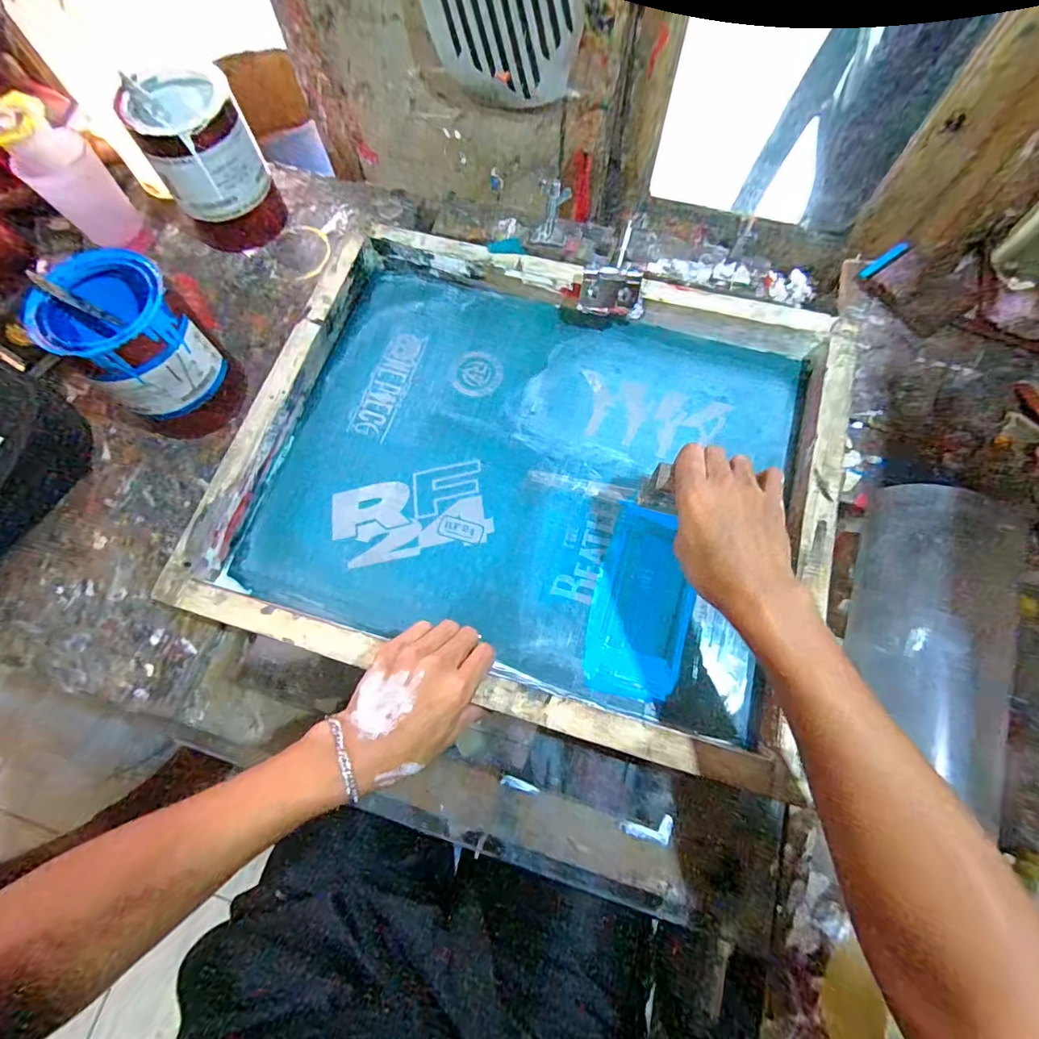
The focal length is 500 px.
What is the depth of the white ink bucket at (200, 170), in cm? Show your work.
Endpoints: (147, 70), (265, 245)
Actual size ≈ 23.6 cm
Size in the image = √((265 − 147)² + (245 − 70)²) = 211 px
Distance = focal length × actual size / size in the image = 500 × 23.6 / 211 = 55.9 cm
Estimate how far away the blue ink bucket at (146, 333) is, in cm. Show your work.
Endpoints: (31, 273), (235, 416)
Actual size ≈ 23.9 cm
Size in the image = √((235 − 31)² + (416 − 273)²) = 249 px
Distance = focal length × actual size / size in the image = 500 × 23.9 / 249 = 48.0 cm
